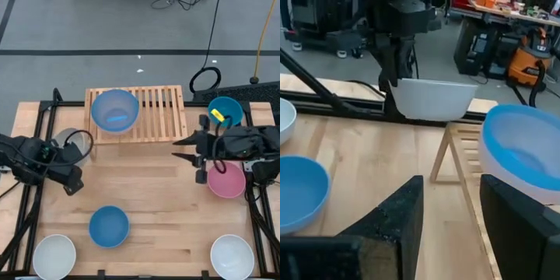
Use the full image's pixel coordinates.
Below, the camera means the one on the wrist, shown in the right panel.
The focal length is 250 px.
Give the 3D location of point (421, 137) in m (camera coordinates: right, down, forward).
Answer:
(0.004, -0.008, 0.701)

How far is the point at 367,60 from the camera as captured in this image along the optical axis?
285.3 centimetres

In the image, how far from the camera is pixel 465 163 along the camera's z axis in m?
0.418

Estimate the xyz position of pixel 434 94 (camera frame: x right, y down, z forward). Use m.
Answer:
(0.025, -0.074, 0.409)

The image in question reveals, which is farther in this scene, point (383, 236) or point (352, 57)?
point (352, 57)

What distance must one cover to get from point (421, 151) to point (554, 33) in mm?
3171

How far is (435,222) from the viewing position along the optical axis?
514mm

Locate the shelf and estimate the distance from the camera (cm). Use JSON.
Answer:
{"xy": [470, 166], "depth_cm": 41.4}

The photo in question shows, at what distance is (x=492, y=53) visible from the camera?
9.450 feet

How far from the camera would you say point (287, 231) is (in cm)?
40.0

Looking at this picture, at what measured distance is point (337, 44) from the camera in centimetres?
32.7

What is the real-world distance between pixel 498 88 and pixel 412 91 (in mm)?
2689

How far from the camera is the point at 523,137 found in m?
0.429

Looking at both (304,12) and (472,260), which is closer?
(472,260)

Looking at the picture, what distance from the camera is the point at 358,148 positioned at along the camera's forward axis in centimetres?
62.9

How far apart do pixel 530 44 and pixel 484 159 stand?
284.7 cm

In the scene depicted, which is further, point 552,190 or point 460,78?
point 460,78

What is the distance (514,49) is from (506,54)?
0.111 meters
